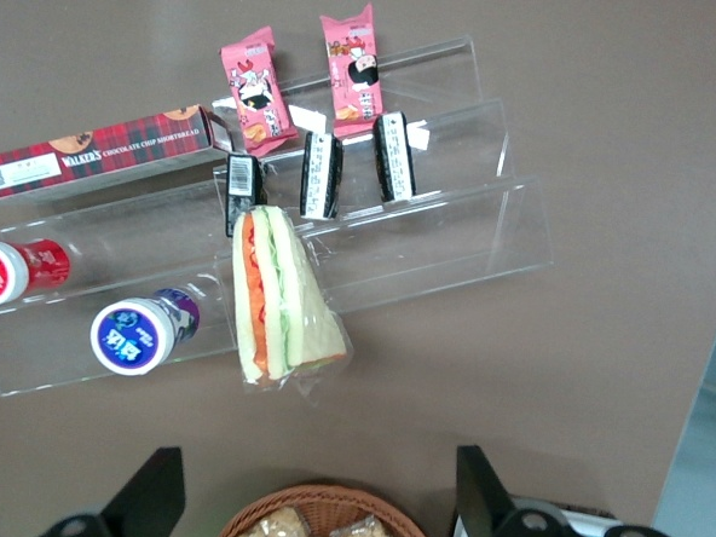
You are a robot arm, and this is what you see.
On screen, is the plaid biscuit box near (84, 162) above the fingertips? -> yes
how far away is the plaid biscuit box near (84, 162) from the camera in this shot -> 17.0 inches
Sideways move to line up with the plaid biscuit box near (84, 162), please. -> left by 9.6 inches
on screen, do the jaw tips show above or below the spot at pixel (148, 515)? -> above
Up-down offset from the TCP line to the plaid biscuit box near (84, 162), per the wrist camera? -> up by 5.4 inches
